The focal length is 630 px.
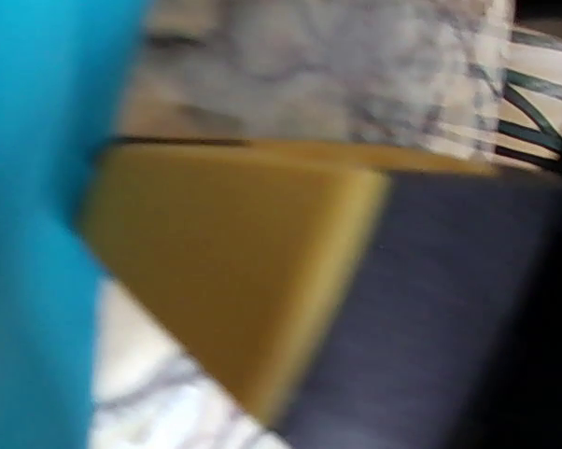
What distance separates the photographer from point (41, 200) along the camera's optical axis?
3.27 inches

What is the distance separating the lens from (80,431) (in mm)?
107

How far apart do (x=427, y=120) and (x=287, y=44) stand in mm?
163

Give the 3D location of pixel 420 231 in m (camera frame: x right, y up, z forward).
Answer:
(0.018, -0.001, 0.078)

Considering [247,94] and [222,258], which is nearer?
[222,258]

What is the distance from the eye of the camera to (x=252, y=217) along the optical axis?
0.251 feet

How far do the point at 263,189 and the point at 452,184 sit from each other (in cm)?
2.5

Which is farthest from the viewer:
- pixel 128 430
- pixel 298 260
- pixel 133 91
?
pixel 128 430

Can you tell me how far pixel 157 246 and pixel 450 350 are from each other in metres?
0.044

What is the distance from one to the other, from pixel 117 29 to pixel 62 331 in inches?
1.92

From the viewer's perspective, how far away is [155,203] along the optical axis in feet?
0.270

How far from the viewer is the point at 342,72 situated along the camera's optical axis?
6.97 inches

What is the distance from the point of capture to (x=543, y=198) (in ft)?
0.282

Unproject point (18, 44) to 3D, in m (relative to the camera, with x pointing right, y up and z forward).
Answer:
(-0.033, 0.024, 0.072)

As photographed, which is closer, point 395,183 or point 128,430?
point 395,183

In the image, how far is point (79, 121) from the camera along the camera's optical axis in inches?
3.41

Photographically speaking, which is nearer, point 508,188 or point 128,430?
point 508,188

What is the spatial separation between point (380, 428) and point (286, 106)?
0.287 ft

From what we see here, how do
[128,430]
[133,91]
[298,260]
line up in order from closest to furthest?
1. [298,260]
2. [133,91]
3. [128,430]

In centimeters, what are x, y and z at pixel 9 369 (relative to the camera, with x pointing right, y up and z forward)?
(-4.0, -2.2, 8.5)

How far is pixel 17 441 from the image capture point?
9.1cm

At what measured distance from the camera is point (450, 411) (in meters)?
0.089
